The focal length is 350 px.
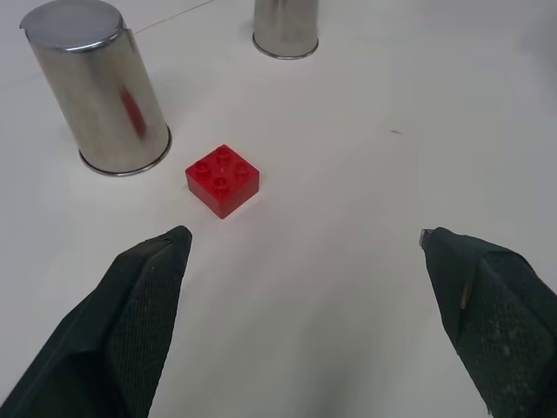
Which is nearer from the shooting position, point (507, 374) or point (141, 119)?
point (507, 374)

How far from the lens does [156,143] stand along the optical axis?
0.222 metres

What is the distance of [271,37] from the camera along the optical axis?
0.286 metres

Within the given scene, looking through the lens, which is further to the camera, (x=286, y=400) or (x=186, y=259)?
(x=286, y=400)

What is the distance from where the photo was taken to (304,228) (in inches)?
8.02

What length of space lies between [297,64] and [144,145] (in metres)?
0.151

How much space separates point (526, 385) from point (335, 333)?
10.4 centimetres

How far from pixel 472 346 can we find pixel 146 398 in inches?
2.75

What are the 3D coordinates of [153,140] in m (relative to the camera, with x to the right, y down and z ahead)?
(-0.080, -0.045, 0.219)

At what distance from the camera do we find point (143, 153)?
218mm

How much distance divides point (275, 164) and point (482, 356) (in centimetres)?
17.7

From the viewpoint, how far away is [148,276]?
0.235 ft

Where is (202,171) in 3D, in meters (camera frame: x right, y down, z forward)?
(-0.044, -0.022, 0.198)

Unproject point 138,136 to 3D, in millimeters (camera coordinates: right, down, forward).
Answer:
(-85, -45, 208)

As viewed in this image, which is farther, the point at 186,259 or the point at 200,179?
the point at 200,179

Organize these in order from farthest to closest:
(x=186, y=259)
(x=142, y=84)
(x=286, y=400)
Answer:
(x=142, y=84), (x=286, y=400), (x=186, y=259)

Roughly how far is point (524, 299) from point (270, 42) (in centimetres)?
28.1

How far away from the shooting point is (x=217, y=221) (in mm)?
205

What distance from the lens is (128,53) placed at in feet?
0.582

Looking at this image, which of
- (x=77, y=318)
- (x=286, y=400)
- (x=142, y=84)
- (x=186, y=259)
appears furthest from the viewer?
(x=142, y=84)

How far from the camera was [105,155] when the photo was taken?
20.9 centimetres

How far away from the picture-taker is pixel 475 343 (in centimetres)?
7.3

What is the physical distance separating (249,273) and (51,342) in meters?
0.130
